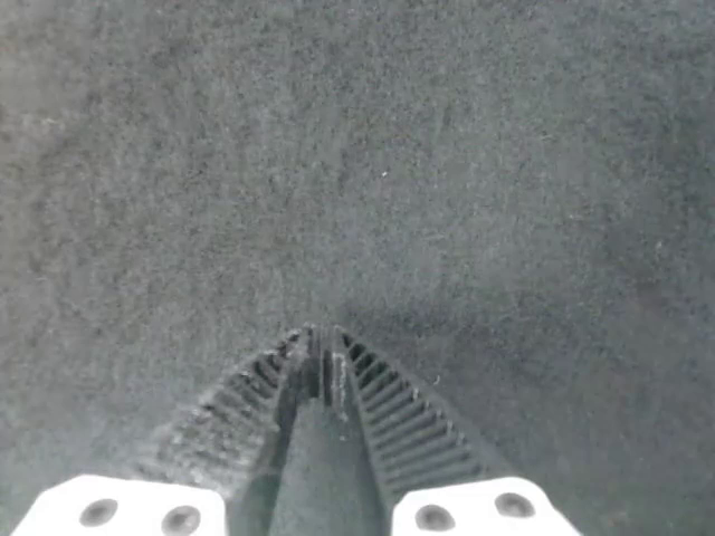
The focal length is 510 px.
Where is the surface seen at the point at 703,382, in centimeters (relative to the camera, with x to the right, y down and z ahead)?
(8.9, 3.2, 12.9)

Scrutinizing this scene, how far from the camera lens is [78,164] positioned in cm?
13.7

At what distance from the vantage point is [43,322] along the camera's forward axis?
135mm

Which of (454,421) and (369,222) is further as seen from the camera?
(369,222)

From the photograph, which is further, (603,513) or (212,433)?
(603,513)

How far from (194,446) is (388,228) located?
2.80 inches

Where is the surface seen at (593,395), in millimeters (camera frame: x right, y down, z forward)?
(61, 35, 129)

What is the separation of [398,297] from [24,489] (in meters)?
0.11

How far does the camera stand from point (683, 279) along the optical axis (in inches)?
5.19

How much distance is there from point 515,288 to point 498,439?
0.04 meters

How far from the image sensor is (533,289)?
0.13 m

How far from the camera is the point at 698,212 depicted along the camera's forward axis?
0.439ft

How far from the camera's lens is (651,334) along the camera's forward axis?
0.13 metres

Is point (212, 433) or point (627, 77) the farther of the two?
point (627, 77)

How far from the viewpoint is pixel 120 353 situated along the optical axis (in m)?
0.13

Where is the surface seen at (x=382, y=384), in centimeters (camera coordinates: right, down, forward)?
(0.7, 2.7, 10.9)

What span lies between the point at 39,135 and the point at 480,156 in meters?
0.12

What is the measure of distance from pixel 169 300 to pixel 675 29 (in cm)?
15.7

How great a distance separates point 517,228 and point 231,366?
83 mm

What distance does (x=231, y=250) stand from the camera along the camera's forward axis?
0.435ft

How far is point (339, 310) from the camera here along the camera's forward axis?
0.429 feet
